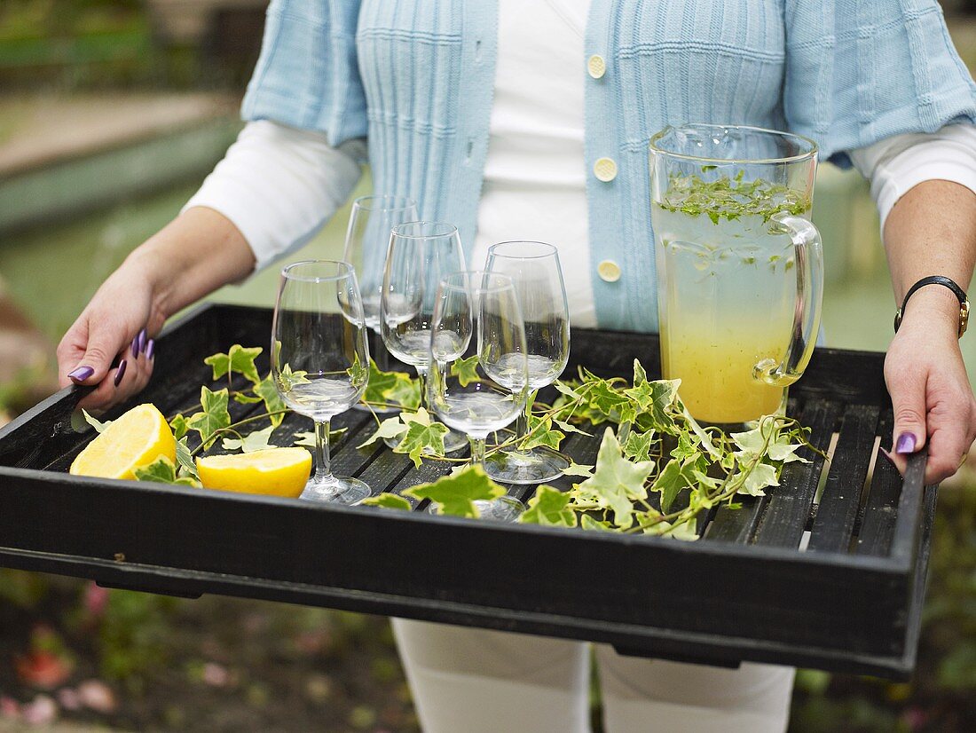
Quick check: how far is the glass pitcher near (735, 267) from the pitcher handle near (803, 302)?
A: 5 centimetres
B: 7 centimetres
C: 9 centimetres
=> B
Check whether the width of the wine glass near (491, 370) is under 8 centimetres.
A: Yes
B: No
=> A
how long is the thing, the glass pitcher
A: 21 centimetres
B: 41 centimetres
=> A
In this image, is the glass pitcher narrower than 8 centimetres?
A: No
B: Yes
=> A
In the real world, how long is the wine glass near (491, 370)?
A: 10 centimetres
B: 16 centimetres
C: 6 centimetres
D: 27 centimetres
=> B
